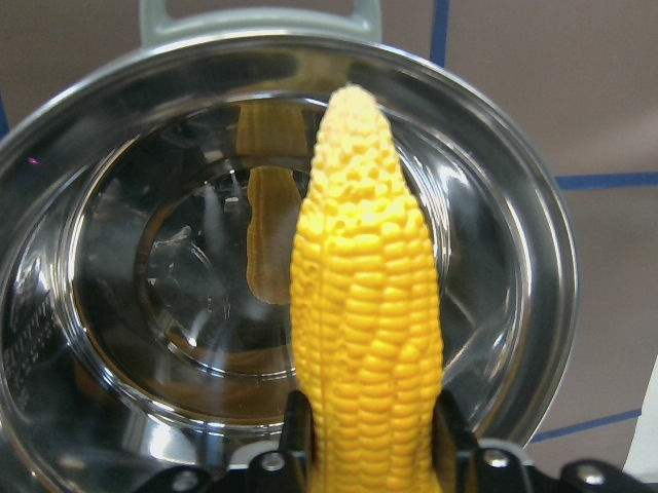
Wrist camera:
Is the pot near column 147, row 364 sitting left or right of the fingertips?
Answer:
Relative to the gripper, the pot is on the left.
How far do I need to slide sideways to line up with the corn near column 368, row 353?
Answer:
Relative to the jaws, the side-to-side position of the corn near column 368, row 353 is 2 mm to the left.
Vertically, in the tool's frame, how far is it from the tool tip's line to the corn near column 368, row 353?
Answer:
Aligning the fingers with the corn near column 368, row 353, as seen in the wrist camera, takes a vertical move of 32 mm up.
